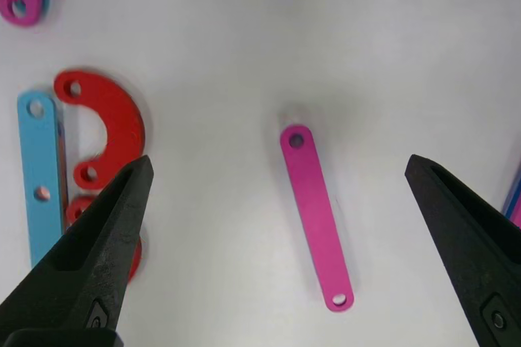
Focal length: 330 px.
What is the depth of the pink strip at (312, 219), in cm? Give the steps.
Real span ~ 2.0 cm
Endpoints: (302, 222), (332, 214)
Span in pixels = sqrt((332 - 302)**2 + (222 - 214)**2) = 31 px
Depth = focal length * real span / span in pixels = 330 * 2.0 / 31 = 21.3 cm
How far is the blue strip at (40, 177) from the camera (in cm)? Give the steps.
Real span ~ 2.2 cm
Endpoints: (24, 179), (60, 176)
Span in pixels = sqrt((60 - 24)**2 + (179 - 176)**2) = 36 px
Depth = focal length * real span / span in pixels = 330 * 2.2 / 36 = 20.2 cm
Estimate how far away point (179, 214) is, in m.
0.212
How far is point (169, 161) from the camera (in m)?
0.204
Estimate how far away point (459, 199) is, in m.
0.096
